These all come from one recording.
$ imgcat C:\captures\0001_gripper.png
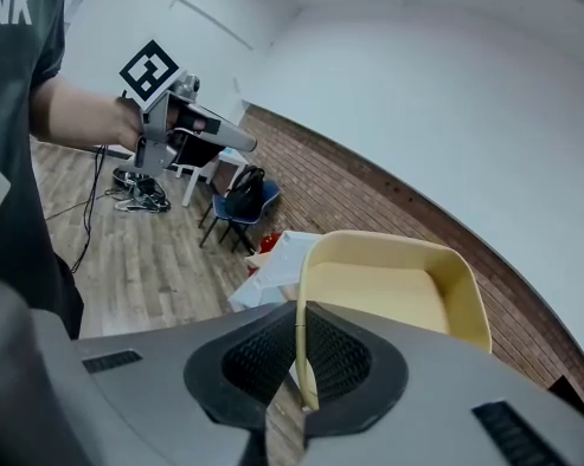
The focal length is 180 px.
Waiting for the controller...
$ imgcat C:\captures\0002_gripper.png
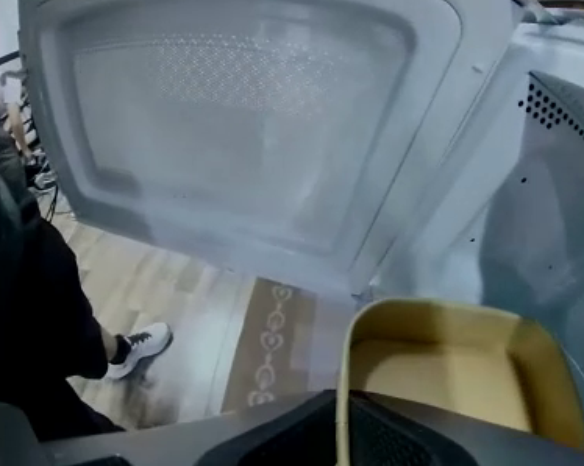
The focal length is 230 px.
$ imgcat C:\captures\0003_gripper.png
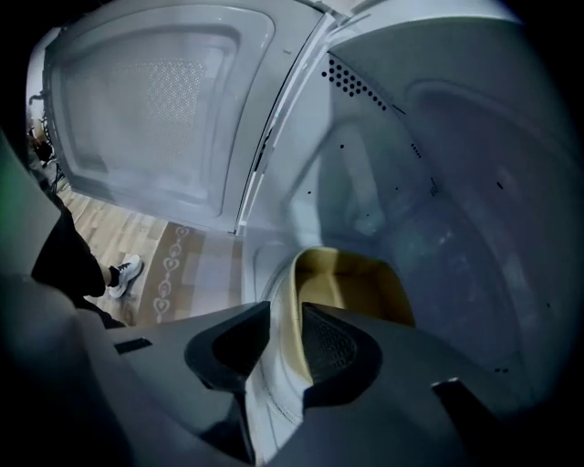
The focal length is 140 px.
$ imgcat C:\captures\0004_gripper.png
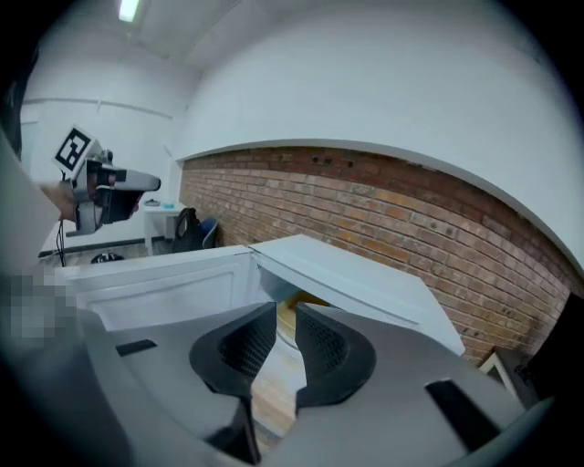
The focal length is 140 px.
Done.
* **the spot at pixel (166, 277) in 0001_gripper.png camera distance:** 1.3 m
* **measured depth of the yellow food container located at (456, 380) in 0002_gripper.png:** 0.1 m
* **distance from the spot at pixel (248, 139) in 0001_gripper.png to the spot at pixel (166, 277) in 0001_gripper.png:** 1.5 m
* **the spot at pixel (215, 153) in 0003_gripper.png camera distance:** 0.1 m
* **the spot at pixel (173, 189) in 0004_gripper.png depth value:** 1.8 m
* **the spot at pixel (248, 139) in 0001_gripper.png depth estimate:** 0.2 m
